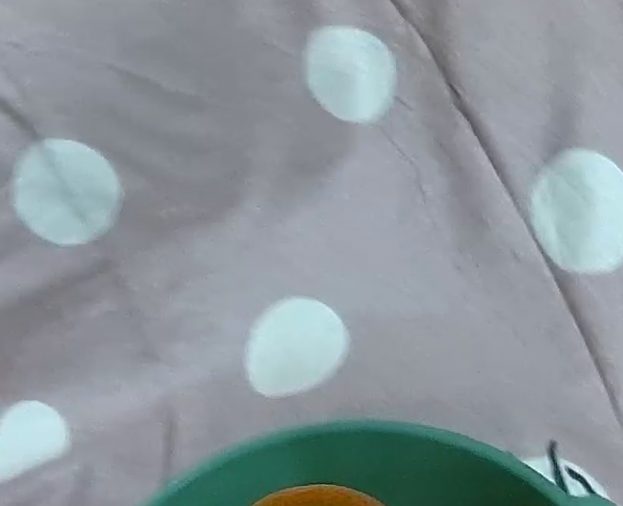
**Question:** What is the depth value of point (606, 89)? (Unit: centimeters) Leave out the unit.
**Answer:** 29.1

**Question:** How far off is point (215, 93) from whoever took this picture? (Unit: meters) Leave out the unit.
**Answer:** 0.341

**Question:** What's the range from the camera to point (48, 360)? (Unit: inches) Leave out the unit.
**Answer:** 14.0

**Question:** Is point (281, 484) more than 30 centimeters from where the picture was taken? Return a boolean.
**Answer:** false

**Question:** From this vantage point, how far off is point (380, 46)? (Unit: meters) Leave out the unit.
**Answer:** 0.364

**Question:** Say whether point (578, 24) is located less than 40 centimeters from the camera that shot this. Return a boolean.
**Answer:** true

